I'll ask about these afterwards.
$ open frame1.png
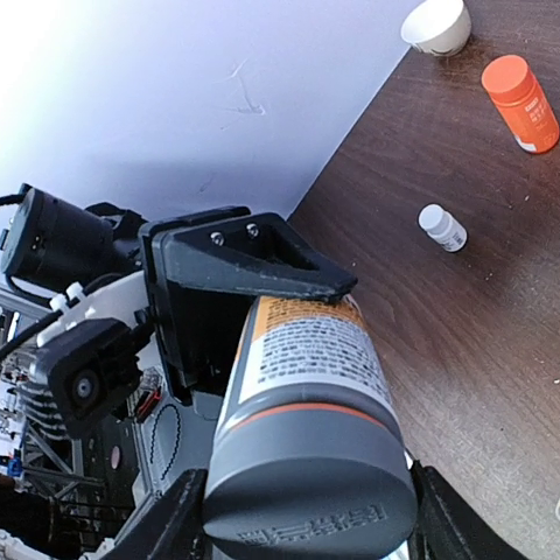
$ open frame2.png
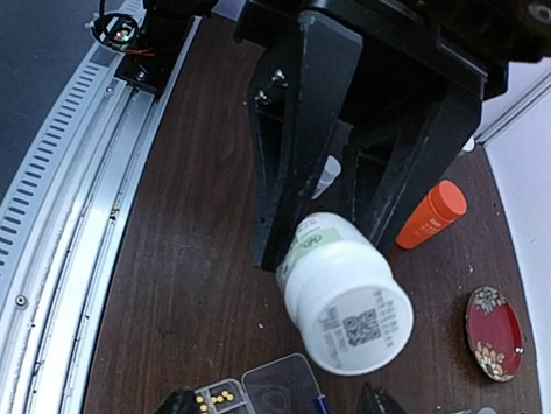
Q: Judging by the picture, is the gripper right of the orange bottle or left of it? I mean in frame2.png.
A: Left
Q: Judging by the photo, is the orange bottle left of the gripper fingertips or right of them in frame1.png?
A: Right
